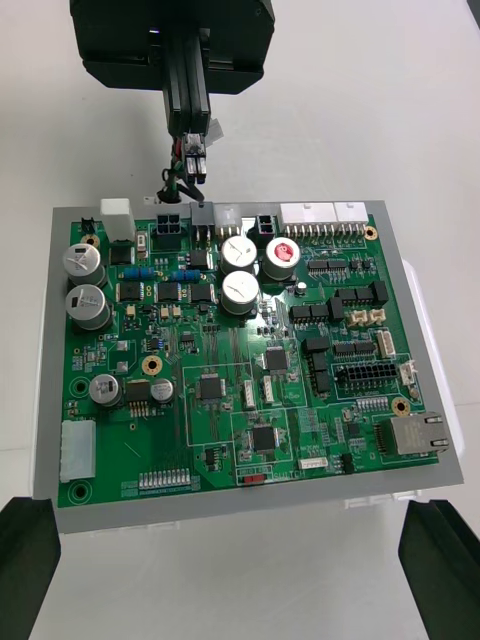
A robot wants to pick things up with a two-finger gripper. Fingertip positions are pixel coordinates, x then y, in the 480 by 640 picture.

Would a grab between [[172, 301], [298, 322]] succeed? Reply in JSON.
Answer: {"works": true}

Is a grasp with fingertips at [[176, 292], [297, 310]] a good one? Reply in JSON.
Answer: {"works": true}

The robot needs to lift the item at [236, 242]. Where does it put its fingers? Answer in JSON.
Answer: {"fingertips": [[236, 230], [238, 335]]}

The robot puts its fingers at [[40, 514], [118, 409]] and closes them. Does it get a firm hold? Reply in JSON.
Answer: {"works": false, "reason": "blocked"}

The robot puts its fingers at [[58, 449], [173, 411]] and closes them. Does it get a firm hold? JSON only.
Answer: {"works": false, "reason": "blocked"}

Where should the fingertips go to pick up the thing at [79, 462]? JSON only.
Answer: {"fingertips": [[39, 453], [123, 449]]}

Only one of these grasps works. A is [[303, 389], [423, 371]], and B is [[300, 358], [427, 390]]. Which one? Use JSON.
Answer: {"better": "A", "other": "blocked"}

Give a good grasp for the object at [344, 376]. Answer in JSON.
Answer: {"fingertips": [[322, 381], [405, 371]]}

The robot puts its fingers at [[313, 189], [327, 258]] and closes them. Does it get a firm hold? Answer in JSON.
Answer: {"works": true}

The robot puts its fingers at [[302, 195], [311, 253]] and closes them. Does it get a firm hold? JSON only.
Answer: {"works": true}

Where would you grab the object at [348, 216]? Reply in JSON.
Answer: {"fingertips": [[314, 193], [327, 254]]}

